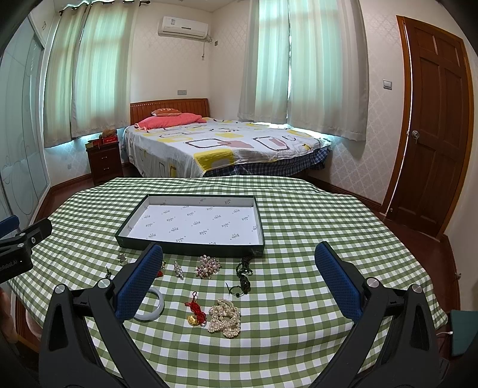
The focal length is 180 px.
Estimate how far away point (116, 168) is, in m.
2.000
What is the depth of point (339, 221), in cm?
48.6
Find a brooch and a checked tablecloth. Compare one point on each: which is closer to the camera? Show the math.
Brooch: pixel (208, 266), depth: about 32.3 cm
Checked tablecloth: pixel (299, 209), depth: about 54.2 cm
Comparison: 32.3 < 54.2
Closer to the camera: brooch
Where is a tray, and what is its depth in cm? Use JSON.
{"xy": [191, 247], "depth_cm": 34.6}
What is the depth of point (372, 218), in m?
0.495
